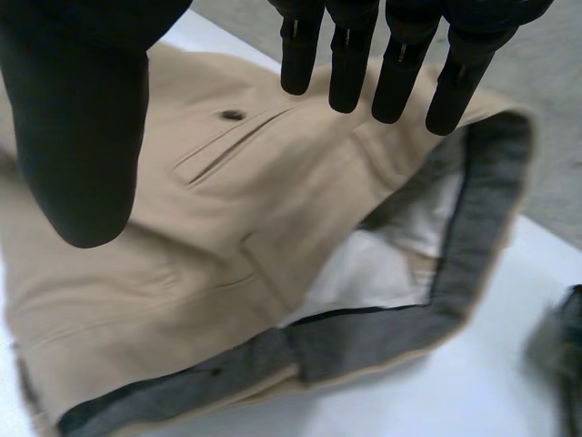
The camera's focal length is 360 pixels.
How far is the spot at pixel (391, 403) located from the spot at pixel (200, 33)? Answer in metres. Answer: The spot at pixel (391, 403) and the spot at pixel (200, 33) are 0.71 metres apart.
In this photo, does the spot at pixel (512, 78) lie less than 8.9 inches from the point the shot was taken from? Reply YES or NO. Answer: NO
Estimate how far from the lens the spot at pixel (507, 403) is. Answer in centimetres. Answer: The camera is separated from the spot at pixel (507, 403) by 26 centimetres.
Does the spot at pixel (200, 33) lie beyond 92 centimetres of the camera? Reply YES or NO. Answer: NO
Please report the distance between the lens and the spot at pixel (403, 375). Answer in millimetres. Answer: The spot at pixel (403, 375) has a depth from the camera of 244 millimetres.
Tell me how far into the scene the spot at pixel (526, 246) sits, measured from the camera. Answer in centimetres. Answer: The estimated depth of the spot at pixel (526, 246) from the camera is 50 centimetres.
